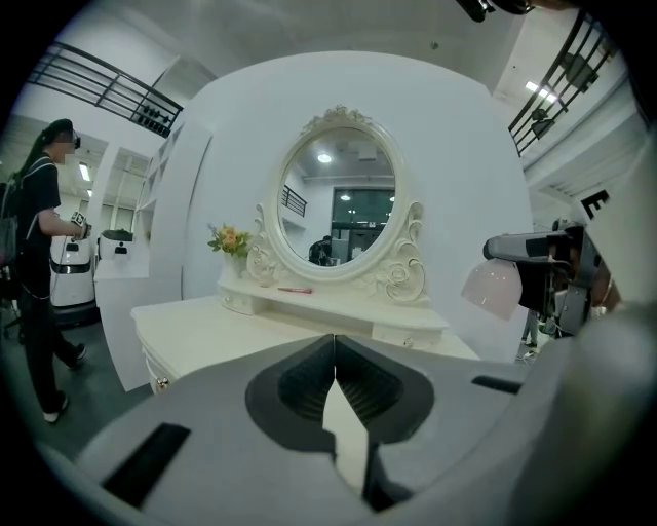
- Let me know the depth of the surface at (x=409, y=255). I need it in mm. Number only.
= 429
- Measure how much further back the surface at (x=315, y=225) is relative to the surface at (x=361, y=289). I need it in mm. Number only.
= 98
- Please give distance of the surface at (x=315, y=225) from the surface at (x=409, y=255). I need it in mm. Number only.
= 339
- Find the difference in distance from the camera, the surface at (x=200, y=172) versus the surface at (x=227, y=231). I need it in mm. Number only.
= 295
